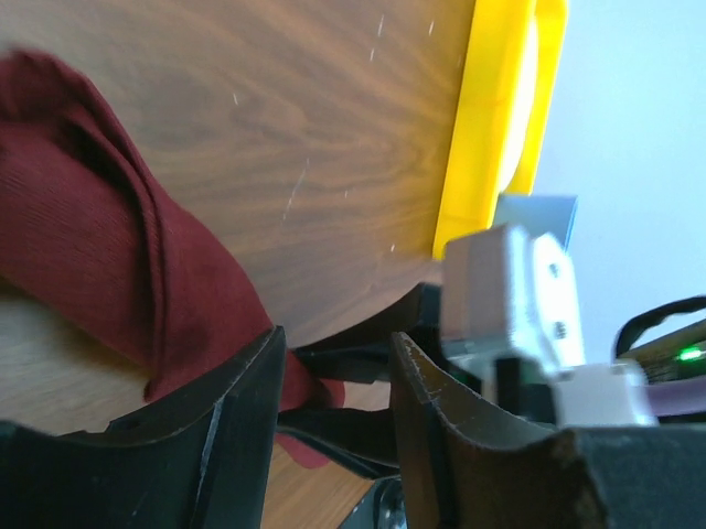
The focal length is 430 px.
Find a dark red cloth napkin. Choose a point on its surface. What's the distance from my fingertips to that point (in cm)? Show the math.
Where the fingertips would meet: at (336, 339), depth ≈ 14.8 cm
Dark red cloth napkin: at (96, 241), depth ≈ 13.6 cm
Forward = object depth − fingertip depth = 13.6 − 14.8 = -1.2 cm
Right of the fingertips ≈ -7.6 cm
Down from the fingertips ≈ -3.3 cm
Total distance = √(forward² + right² + down²) = √((-1.2)² + (-7.6)² + (-3.3)²) = 8.4 cm
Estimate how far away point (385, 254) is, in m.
0.389
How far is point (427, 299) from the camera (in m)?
0.182
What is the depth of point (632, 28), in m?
0.633
